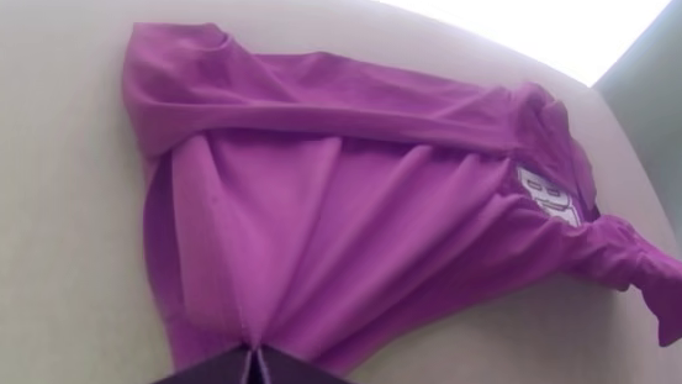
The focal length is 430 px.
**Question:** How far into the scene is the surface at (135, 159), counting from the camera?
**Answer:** 0.261 meters

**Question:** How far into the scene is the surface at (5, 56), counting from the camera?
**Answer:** 0.261 meters

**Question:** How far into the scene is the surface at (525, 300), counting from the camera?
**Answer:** 0.352 meters

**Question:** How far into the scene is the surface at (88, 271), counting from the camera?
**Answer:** 0.208 meters

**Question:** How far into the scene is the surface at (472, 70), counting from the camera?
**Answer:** 0.548 meters

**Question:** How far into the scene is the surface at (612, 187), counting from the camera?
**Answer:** 0.588 meters

